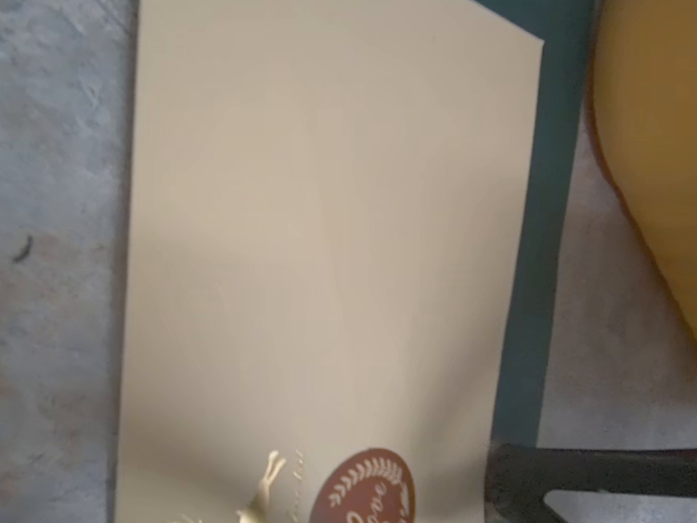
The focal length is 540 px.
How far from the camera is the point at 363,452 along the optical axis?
0.122 metres

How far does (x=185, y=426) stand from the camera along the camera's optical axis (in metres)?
0.092

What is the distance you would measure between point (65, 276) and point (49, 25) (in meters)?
0.035

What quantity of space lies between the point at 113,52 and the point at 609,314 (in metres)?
0.172

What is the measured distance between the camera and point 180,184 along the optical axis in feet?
0.299

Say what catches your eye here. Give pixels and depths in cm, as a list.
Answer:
- brown round seal [361, 518]: 12.3 cm

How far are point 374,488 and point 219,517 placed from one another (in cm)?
4.1

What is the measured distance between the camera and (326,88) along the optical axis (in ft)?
0.367

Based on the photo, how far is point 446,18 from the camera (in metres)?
0.135

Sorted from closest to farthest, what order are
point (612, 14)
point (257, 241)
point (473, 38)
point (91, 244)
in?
1. point (91, 244)
2. point (257, 241)
3. point (473, 38)
4. point (612, 14)

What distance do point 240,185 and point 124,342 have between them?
3.4 cm

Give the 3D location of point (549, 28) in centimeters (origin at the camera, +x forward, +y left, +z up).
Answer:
(16.4, -5.1, 5.7)

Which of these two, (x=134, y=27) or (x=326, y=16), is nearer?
(x=134, y=27)

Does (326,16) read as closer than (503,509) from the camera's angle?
Yes

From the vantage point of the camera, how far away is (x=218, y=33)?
96 mm

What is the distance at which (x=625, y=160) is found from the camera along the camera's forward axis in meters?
0.175

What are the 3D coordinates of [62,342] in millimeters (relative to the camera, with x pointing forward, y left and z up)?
(78, 45, -12)

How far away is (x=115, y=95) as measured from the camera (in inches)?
3.30
